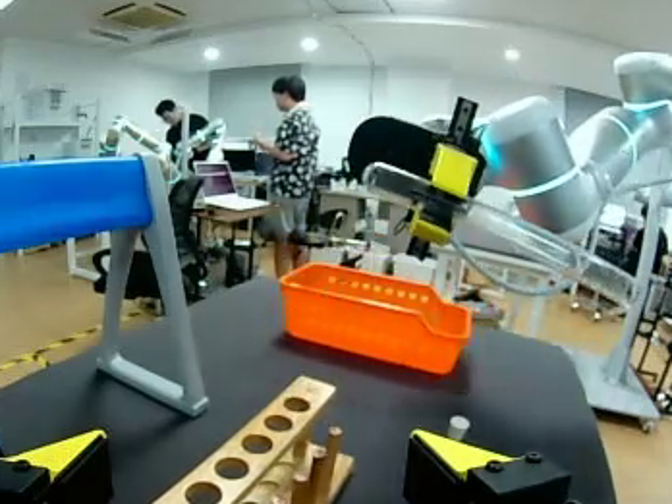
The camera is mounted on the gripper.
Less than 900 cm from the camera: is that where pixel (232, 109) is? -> yes
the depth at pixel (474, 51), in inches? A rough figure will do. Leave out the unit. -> 158
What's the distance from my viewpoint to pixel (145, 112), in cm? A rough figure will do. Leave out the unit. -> 492
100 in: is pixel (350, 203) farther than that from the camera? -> yes
